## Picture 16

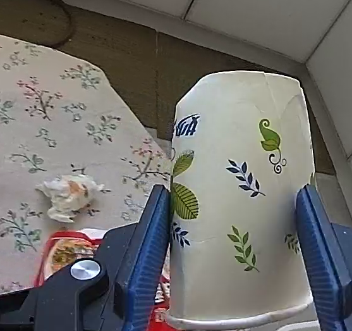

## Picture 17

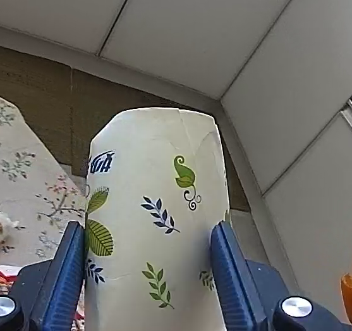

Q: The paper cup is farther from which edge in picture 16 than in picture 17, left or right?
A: left
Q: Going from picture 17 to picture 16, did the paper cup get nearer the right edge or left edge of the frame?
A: right edge
